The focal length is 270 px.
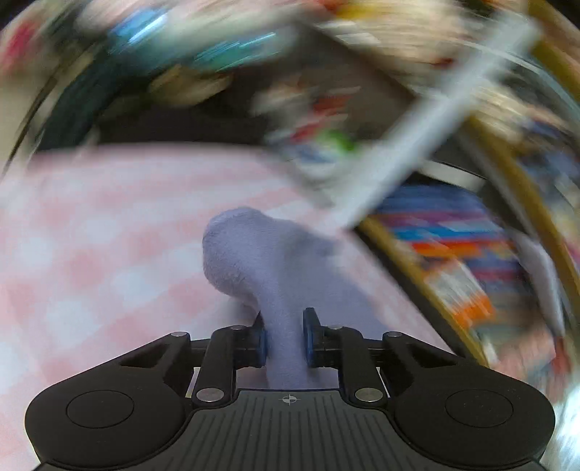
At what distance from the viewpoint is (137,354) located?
0.073 meters

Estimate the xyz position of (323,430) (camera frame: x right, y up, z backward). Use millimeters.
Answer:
(7, -39, -49)

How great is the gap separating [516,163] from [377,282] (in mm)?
346

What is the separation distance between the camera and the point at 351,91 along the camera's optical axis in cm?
51.4

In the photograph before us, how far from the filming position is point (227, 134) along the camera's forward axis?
1.309 feet

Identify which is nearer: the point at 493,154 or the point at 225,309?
the point at 225,309

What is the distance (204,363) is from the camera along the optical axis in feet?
0.240

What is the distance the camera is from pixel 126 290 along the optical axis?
0.146 metres

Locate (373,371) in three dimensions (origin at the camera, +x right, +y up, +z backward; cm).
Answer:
(2.4, -3.5, -6.9)

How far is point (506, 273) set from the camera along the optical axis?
45.9 centimetres

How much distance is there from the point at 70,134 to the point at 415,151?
48.7cm

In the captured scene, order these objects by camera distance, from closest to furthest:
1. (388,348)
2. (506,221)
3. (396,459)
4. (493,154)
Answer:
1. (396,459)
2. (388,348)
3. (493,154)
4. (506,221)

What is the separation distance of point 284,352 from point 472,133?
52.9cm

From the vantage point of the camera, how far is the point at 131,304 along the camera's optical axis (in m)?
0.143

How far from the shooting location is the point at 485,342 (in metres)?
0.474

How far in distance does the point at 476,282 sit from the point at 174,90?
0.619 m

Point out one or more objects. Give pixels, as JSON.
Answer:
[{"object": "sweater", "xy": [261, 261]}]

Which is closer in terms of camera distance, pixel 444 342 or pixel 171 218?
pixel 171 218
